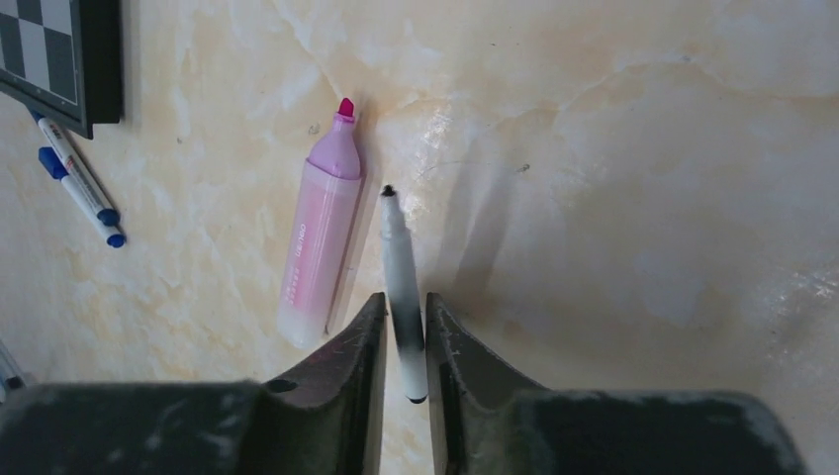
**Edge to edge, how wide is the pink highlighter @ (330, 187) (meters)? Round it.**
The pink highlighter @ (330, 187): about 0.02 m.

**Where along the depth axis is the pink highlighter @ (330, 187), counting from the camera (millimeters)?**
Maybe 152 mm.

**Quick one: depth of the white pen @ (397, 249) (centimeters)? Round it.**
Roughly 12 cm from the viewpoint.

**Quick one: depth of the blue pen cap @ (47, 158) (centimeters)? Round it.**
The blue pen cap @ (47, 158) sits about 30 cm away.

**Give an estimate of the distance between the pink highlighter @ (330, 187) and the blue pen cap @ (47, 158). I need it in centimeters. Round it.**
I'd say 28 cm.

